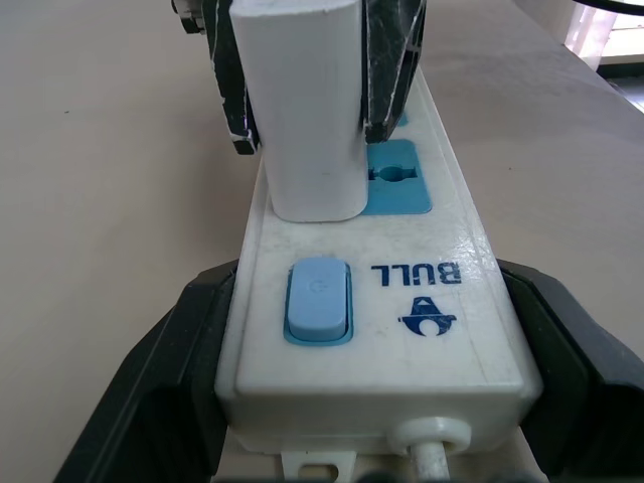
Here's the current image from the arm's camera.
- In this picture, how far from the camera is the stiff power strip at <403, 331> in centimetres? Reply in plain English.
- From the look of it, the stiff power strip at <403, 331> is 7.3 centimeters from the camera.
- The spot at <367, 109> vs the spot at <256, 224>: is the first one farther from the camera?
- No
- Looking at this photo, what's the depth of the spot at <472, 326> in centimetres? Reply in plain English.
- In camera coordinates, the spot at <472, 326> has a depth of 7.2 centimeters.
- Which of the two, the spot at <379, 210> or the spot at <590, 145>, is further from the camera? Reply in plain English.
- As for the spot at <379, 210> and the spot at <590, 145>, the farther away is the spot at <590, 145>.
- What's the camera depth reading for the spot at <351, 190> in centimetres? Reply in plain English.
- The depth of the spot at <351, 190> is 9.0 centimeters.
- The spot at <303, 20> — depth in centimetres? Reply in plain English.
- The distance between the lens and the spot at <303, 20> is 6.2 centimeters.
